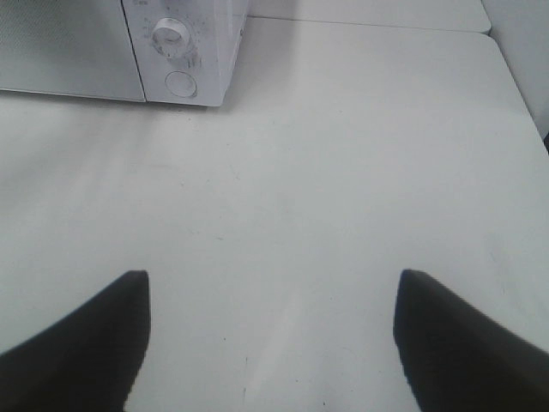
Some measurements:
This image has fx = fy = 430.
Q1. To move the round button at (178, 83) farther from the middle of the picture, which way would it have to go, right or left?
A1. left

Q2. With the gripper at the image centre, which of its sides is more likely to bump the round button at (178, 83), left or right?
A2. left

